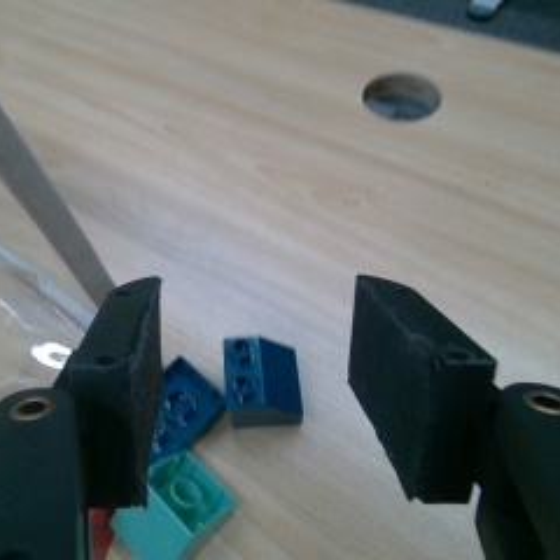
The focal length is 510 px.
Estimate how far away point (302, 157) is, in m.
0.312
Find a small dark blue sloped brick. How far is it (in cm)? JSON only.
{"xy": [260, 360], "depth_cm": 21.1}
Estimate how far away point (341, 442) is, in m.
0.218
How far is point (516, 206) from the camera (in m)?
0.273
